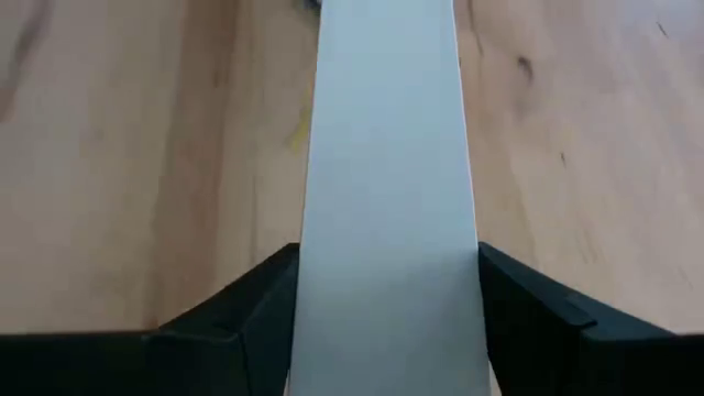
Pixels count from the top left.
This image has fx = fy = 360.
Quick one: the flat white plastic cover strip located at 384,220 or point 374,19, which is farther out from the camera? Point 374,19.
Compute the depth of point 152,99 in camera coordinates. 18.3 cm.
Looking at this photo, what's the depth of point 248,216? 16.0 cm.
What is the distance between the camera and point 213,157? 17.1 cm.
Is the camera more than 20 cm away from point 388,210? No.
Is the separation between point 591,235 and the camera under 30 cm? Yes.
